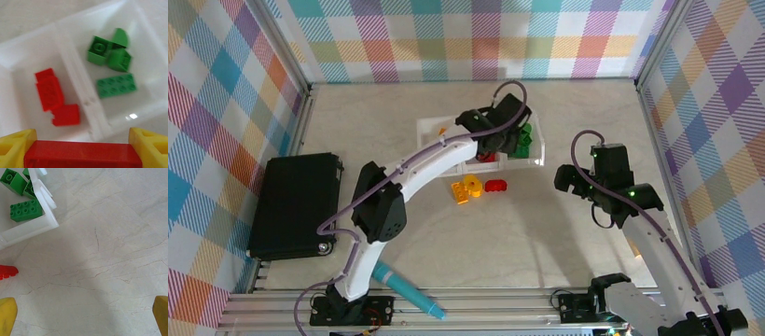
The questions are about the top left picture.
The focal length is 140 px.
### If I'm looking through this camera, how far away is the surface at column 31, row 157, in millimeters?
Roughly 68 mm.

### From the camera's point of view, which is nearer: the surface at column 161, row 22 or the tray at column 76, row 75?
The tray at column 76, row 75, I think.

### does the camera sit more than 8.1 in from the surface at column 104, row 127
nope

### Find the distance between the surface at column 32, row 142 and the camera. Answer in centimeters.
Close to 8.5 cm.

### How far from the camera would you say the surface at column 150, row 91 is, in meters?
The camera is 0.249 m from the surface at column 150, row 91.

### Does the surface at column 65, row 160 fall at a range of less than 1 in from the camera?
nope

